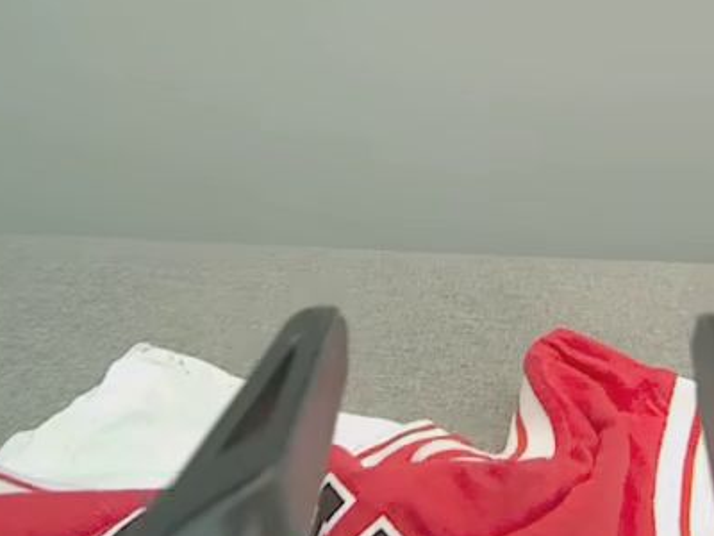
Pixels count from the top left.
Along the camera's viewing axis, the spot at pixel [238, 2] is 640 mm out.
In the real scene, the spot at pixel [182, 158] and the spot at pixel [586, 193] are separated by 319 mm, point to point.
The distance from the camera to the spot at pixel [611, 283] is 419 mm.
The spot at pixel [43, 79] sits 717 mm from the camera.
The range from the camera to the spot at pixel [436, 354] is 363 mm.
